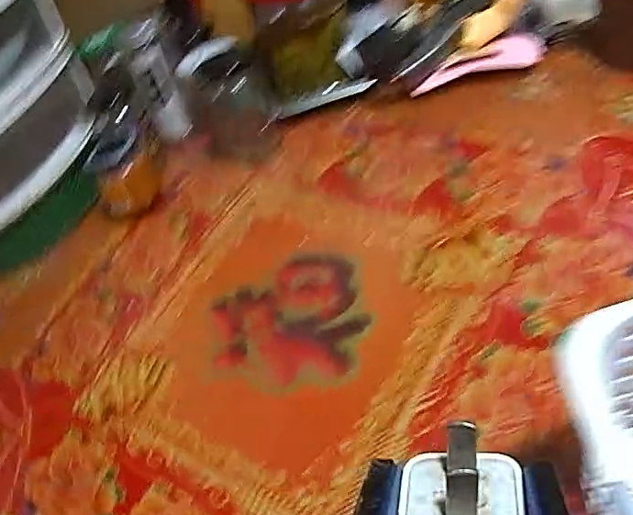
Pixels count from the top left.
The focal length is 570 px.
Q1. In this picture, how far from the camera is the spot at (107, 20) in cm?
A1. ~85.4 centimetres

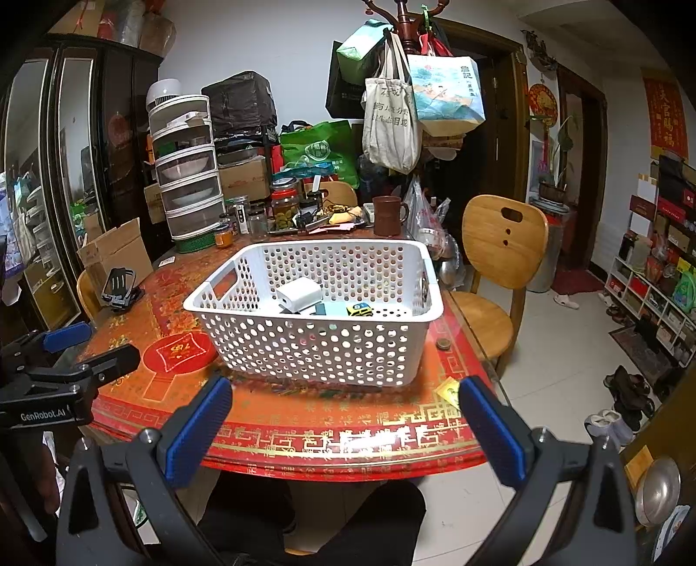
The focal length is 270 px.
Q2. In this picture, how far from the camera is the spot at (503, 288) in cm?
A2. ~181.8 centimetres

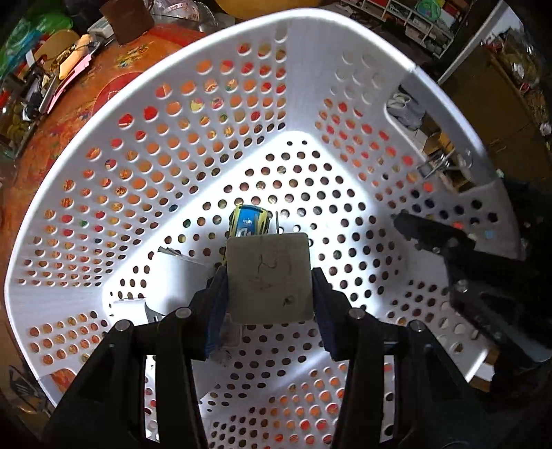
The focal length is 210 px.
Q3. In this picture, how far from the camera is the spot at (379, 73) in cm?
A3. ~8.6 centimetres

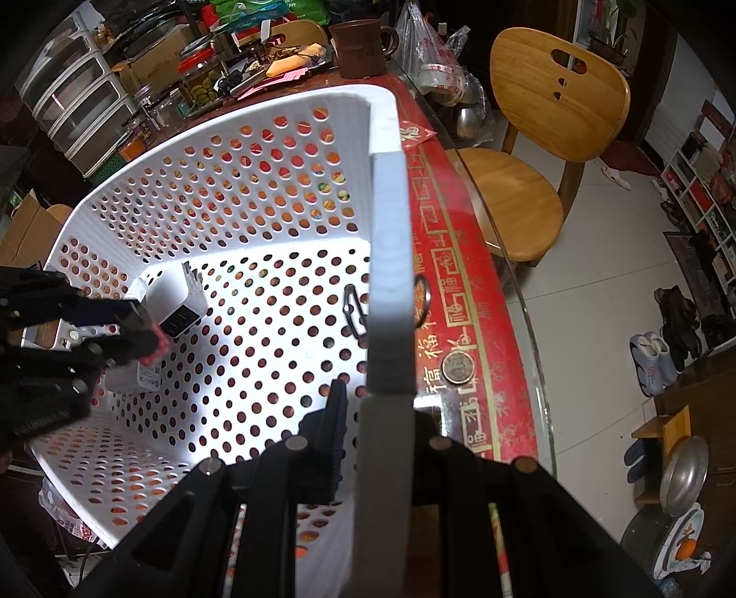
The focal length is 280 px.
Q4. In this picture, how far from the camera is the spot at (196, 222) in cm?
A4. ~21.3 centimetres

